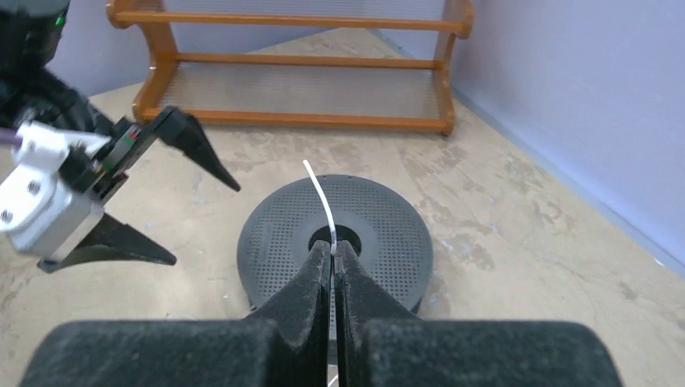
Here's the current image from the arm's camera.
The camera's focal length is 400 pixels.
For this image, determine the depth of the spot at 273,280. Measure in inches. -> It's roughly 15.0 in from the lens.
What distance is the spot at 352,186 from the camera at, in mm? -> Approximately 464 mm.
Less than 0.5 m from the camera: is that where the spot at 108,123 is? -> yes
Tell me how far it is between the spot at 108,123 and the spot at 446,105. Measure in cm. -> roughly 47.4 cm
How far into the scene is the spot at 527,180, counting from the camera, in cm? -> Somewhere near 56.8 cm.
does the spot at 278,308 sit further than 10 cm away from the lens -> no
